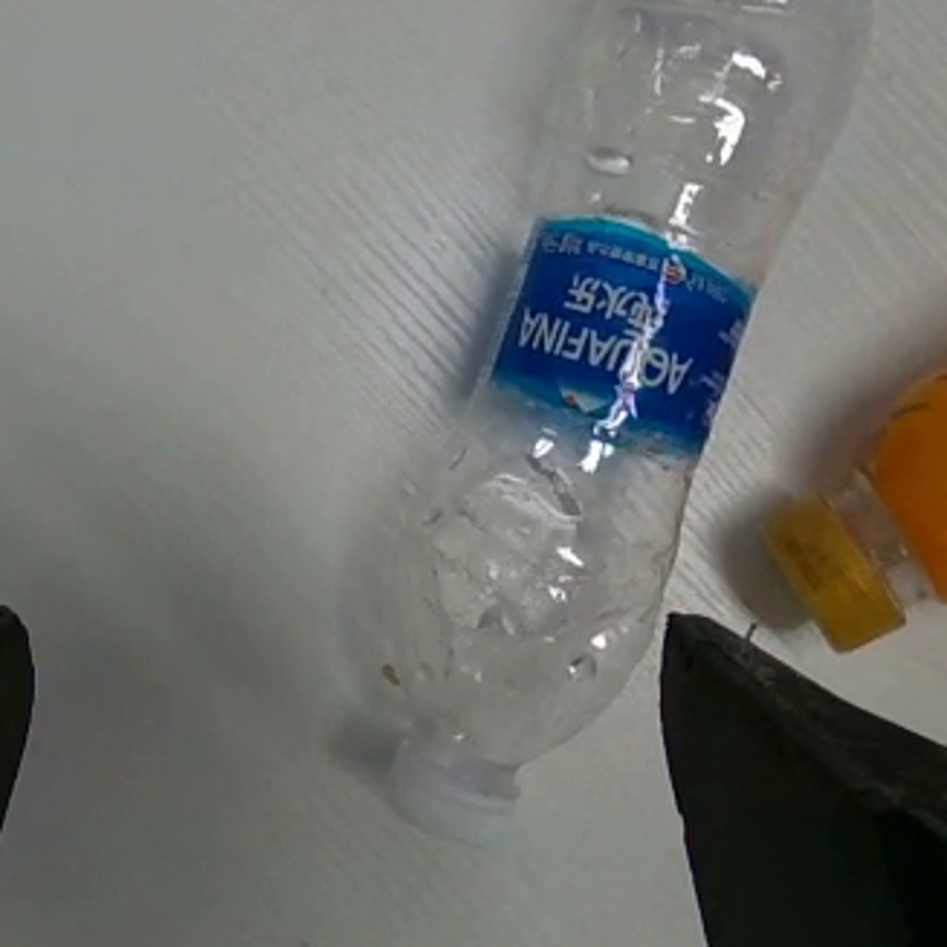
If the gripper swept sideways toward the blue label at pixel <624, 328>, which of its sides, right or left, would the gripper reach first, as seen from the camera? left
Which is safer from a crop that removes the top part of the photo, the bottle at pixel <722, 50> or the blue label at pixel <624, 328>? the blue label
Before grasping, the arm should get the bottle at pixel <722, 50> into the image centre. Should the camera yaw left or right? right
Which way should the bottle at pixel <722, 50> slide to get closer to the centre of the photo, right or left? left
